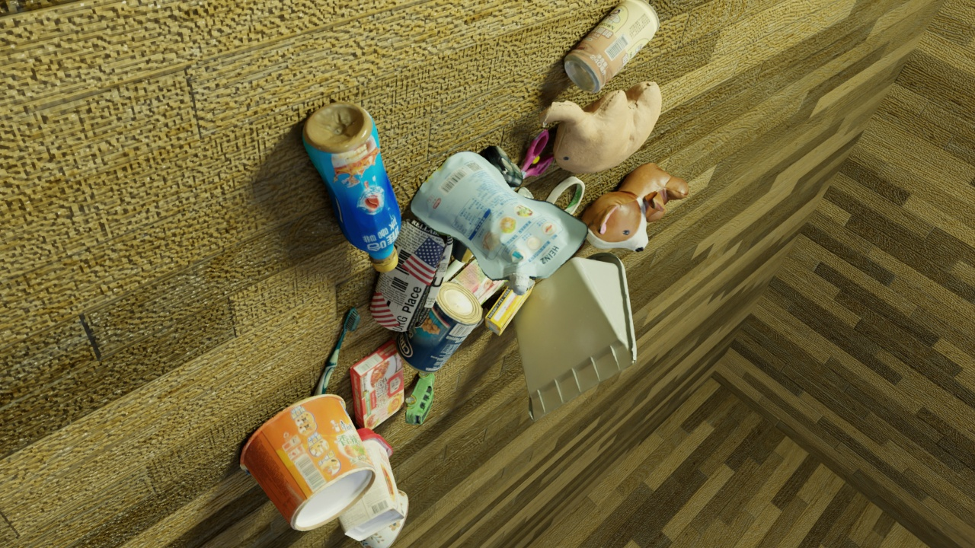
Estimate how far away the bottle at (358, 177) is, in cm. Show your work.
Edge pixels: (321, 107), (393, 269)
Physical size ≈ 17.6 cm
Apparent size = √((393 − 321)² + (269 − 107)²) = 177 px
Focal length ≈ 700 px
Depth = focal length × physical size / apparent size = 700 × 17.6 / 177 = 69.6 cm
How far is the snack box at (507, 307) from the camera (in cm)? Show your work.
Edge pixels: (531, 280), (493, 333)
Physical size ≈ 10.1 cm
Apparent size = √((531 − 493)² + (333 − 280)²) = 65 px
Depth = focal length × physical size / apparent size = 700 × 10.1 / 65 = 108.8 cm
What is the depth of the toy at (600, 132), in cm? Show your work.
Edge pixels: (541, 123), (661, 95)
Physical size ≈ 16.5 cm
Apparent size = √((661 − 541)² + (123 − 95)²) = 123 px
Depth = focal length × physical size / apparent size = 700 × 16.5 / 123 = 93.9 cm
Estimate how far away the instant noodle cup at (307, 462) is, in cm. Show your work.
Edge pixels: (251, 474), (343, 399)
Physical size ≈ 15.2 cm
Apparent size = √((343 − 251)² + (474 − 399)²) = 119 px
Depth = focal length × physical size / apparent size = 700 × 15.2 / 119 = 89.4 cm
